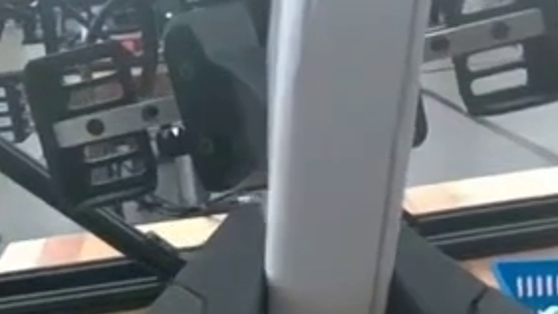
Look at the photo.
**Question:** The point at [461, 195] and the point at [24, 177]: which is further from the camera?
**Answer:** The point at [461, 195].

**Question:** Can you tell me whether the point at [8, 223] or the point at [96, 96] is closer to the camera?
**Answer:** It looks like the point at [96, 96] is nearer.

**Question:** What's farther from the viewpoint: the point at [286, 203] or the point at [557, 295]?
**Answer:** The point at [557, 295] is the farther one.

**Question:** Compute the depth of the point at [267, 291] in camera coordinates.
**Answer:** The depth is 76 mm.

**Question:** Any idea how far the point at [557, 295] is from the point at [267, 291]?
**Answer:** I get 461 mm.

